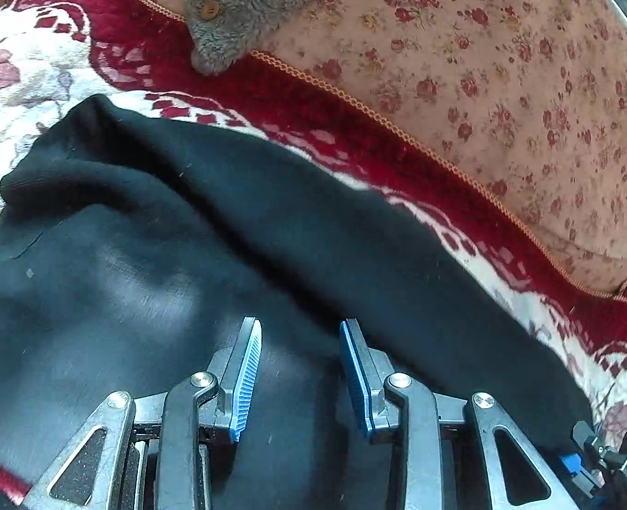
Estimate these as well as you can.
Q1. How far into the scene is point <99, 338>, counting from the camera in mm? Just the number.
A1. 91

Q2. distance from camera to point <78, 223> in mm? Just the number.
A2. 108

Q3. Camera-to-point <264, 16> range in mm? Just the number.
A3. 227

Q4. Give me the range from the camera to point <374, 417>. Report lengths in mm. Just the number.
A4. 69

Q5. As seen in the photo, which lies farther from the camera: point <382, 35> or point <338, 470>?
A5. point <382, 35>

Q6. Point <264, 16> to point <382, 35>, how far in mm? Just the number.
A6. 133

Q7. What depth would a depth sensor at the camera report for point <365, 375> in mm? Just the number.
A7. 84

